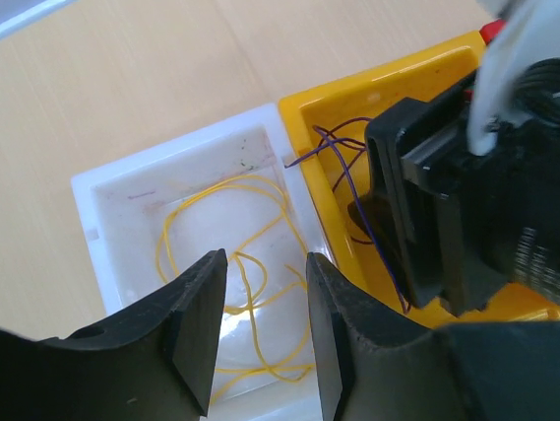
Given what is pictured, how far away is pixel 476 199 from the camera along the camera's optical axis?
0.383 feet

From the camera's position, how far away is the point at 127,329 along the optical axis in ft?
0.24

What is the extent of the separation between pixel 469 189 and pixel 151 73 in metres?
0.27

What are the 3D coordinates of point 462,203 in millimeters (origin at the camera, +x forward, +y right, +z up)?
(115, 54, 2)

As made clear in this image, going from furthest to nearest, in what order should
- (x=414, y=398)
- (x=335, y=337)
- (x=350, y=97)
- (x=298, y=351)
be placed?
(x=298, y=351)
(x=350, y=97)
(x=335, y=337)
(x=414, y=398)

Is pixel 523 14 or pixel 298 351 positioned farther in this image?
pixel 298 351

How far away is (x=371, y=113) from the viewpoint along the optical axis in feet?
0.80

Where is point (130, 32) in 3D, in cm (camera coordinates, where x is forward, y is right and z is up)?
(31.3, -12.2, 14.5)

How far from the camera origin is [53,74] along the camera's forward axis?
1.019 feet

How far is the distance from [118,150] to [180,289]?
9.01 inches

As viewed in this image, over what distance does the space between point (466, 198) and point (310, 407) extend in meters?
0.16

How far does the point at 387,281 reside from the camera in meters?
0.27

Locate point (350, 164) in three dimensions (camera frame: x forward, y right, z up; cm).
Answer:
(27.6, 5.0, 3.3)

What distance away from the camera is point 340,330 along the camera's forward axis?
0.07 meters

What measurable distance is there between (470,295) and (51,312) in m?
0.28

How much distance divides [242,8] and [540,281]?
28.9 cm

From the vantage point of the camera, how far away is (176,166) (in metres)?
0.23

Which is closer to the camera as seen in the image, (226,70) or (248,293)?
(248,293)

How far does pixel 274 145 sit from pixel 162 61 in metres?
0.16

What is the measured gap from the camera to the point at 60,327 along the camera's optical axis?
0.913ft

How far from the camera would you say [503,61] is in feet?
0.33

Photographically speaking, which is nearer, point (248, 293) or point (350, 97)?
point (350, 97)

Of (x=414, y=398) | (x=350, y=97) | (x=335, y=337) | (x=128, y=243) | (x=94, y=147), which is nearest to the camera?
(x=414, y=398)
